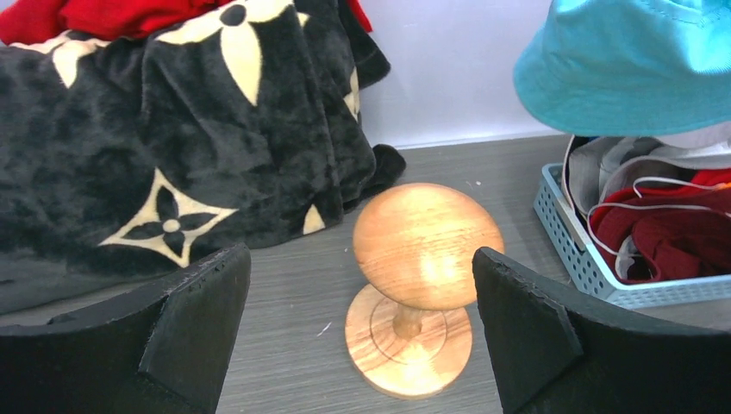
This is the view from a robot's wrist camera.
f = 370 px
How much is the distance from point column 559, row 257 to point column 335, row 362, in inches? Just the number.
13.8
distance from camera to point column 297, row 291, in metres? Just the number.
0.507
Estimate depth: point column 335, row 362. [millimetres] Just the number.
446
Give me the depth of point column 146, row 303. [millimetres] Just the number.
85
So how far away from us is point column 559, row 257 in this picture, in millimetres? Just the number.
540
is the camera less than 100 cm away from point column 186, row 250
yep
